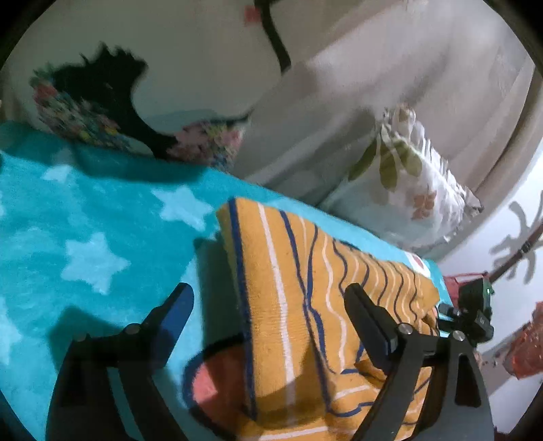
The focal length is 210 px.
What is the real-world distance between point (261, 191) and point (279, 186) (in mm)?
82

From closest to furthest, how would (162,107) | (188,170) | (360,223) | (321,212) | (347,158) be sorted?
(162,107) < (188,170) < (347,158) < (321,212) < (360,223)

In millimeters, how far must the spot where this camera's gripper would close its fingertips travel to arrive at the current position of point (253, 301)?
18

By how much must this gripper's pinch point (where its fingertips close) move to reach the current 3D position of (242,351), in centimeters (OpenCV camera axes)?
(-1.9, 5.6, 0.3)

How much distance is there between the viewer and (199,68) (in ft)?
0.361

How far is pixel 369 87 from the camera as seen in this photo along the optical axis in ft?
0.672

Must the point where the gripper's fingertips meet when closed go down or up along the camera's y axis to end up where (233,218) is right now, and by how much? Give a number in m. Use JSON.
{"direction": "up", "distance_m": 0.041}

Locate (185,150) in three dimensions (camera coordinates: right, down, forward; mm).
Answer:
(-85, -78, 192)

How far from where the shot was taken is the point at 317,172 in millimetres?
317

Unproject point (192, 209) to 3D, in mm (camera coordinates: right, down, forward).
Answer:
(-73, -17, 189)

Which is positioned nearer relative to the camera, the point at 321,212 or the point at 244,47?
the point at 244,47

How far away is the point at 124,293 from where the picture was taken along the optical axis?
0.112 m

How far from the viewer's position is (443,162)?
0.941 feet

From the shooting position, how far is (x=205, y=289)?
150 mm

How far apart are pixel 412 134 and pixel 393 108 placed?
0.052m

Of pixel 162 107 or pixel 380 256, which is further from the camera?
pixel 380 256

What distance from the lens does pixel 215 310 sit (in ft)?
0.473

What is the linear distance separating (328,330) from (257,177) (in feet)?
0.818

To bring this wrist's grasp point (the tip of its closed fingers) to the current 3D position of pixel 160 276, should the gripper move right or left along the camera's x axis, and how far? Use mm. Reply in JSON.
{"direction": "left", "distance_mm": 79}

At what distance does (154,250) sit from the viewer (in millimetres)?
145

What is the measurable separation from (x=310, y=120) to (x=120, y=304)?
0.284 meters

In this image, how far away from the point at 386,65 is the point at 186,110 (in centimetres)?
25.4

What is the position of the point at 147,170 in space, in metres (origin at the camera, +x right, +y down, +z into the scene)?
(-0.122, -0.057, 0.179)

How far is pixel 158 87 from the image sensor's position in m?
0.112

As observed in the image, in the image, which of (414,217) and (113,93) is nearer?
(113,93)

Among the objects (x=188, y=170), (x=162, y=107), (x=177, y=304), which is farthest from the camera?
(x=188, y=170)
